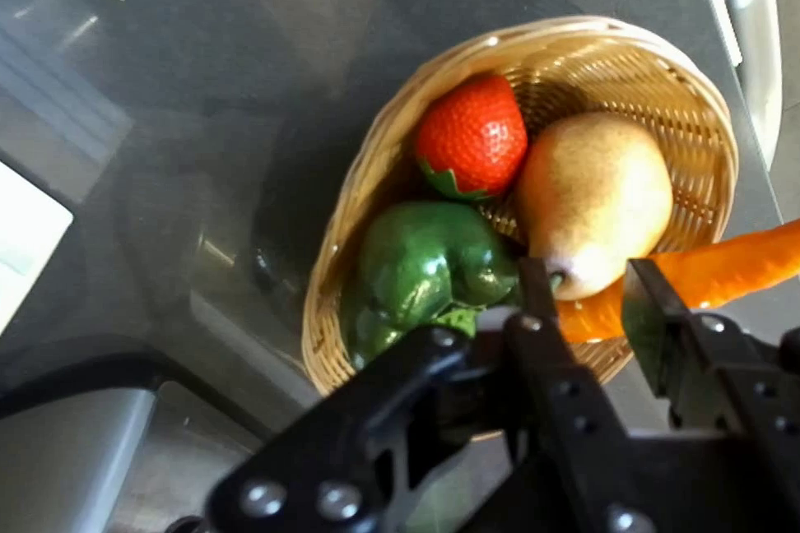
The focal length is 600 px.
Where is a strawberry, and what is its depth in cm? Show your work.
Position in the image: (473, 138)
Opposite edges: (423, 176), (521, 114)
Size in the image = √((521 − 423)² + (176 − 114)²) = 116 px
True size ≈ 4.2 cm
Depth = focal length × true size / size in the image = 600 × 4.2 / 116 = 21.7 cm
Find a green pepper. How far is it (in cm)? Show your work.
Position in the image: (432, 265)
Opposite edges: (342, 303), (494, 231)
Size in the image = √((494 − 342)² + (303 − 231)²) = 168 px
True size ≈ 6.2 cm
Depth = focal length × true size / size in the image = 600 × 6.2 / 168 = 22.1 cm
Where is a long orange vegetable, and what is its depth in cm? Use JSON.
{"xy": [753, 257], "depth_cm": 19.9}
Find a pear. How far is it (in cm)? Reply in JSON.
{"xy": [601, 188], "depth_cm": 20.9}
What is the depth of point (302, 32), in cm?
23.5
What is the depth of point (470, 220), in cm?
22.0
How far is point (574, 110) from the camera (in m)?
0.246
